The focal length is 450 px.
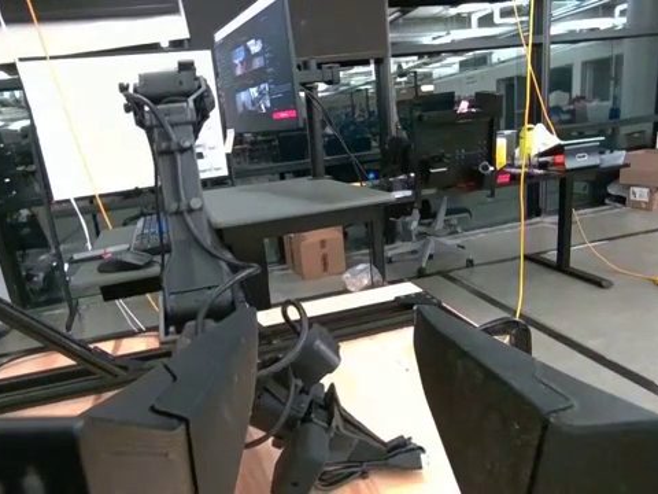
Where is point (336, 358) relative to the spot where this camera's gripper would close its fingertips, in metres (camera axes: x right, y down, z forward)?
(0.003, 0.085, 0.298)

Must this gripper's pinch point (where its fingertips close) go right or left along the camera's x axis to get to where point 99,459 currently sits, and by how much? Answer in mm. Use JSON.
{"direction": "left", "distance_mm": 22}

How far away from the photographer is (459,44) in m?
3.795

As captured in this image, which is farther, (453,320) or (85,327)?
(85,327)

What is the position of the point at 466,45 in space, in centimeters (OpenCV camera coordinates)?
(116.4, -170.9, 381.7)

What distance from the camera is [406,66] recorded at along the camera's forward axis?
3.727m

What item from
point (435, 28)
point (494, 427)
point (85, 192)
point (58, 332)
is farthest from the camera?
point (435, 28)

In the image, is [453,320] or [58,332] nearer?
[453,320]

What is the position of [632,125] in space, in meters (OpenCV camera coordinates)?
(3.201, -1.284, 4.851)

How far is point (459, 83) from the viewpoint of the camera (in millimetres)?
3884

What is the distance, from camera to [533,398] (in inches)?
2.50

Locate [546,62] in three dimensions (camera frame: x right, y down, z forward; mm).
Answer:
(1944, -1658, 4072)

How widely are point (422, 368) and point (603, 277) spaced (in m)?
3.397

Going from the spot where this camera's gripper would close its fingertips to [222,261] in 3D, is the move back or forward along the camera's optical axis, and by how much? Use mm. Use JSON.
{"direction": "forward", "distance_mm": 320}

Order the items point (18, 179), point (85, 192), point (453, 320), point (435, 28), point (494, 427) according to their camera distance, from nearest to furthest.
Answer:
point (494, 427)
point (453, 320)
point (85, 192)
point (18, 179)
point (435, 28)

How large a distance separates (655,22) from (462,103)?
3.891m

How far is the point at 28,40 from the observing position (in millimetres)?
2615

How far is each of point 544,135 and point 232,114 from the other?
2371 millimetres

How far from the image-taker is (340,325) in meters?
0.731

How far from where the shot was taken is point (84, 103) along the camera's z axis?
103.72 inches

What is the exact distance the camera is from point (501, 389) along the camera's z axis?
0.070 meters

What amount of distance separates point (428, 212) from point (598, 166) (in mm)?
1179

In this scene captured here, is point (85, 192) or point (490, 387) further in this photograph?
point (85, 192)

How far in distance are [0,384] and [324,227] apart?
2.343ft

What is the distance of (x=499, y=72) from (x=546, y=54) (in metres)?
0.486

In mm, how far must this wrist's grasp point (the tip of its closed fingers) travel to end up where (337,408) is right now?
305

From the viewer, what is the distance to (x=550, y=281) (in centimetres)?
308.8
